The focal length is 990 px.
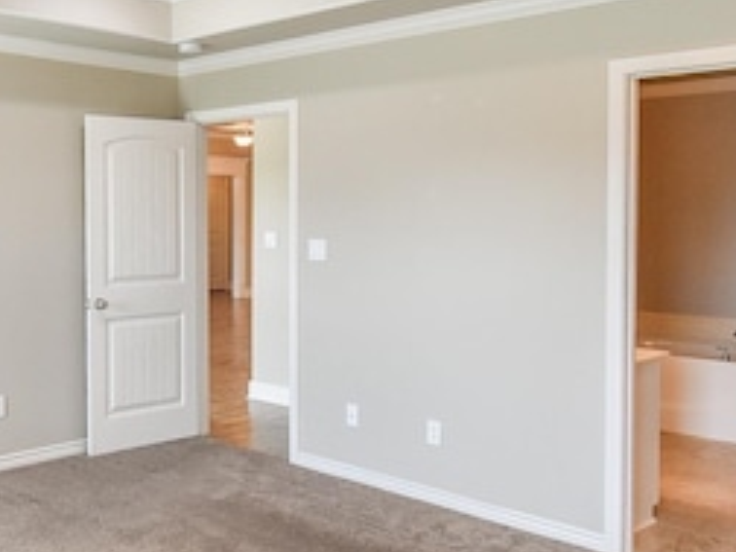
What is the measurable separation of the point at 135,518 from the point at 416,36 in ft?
8.88

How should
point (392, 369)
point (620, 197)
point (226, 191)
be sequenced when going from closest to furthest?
point (620, 197)
point (392, 369)
point (226, 191)

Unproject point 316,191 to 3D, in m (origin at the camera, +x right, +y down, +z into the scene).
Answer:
(-0.30, -0.46, 5.54)

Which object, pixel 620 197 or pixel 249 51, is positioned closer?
pixel 620 197

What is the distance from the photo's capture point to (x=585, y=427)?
453 cm

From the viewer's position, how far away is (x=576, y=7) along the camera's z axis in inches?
180

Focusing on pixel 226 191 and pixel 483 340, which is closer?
pixel 483 340

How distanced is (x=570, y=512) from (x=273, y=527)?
1.32 m

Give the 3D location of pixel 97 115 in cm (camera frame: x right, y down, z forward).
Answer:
(-156, -93, 567)

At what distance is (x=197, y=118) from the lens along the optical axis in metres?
6.19

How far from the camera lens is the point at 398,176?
17.0 feet

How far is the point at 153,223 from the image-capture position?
5.89 metres

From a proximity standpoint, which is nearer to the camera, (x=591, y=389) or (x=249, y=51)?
(x=591, y=389)

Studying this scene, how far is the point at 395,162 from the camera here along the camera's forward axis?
5202 millimetres

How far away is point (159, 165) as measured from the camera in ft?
19.4

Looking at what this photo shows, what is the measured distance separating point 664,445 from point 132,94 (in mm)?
3904

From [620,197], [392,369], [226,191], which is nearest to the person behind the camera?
[620,197]

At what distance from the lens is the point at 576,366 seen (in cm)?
456

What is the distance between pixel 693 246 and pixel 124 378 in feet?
13.5

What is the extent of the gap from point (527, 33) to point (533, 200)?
0.73m

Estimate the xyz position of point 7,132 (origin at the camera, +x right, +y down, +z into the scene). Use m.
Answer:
(-1.95, -0.78, 5.20)

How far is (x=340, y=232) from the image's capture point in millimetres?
5455

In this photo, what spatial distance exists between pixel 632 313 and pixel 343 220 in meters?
1.63
